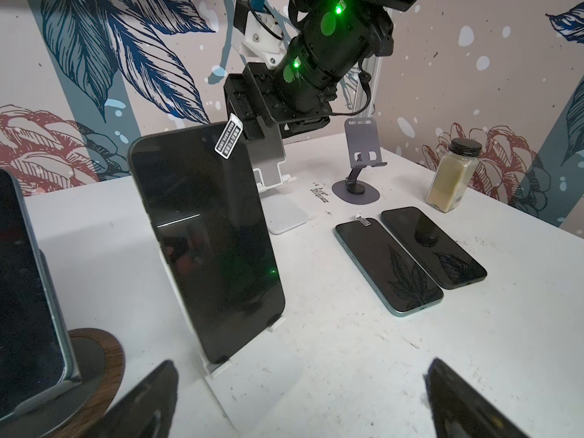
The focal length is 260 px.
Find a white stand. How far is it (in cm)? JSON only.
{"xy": [252, 380], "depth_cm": 20.7}
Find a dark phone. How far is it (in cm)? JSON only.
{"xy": [198, 191], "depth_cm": 15.9}
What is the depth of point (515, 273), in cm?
33.4
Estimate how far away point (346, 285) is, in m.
0.300
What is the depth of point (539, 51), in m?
0.431
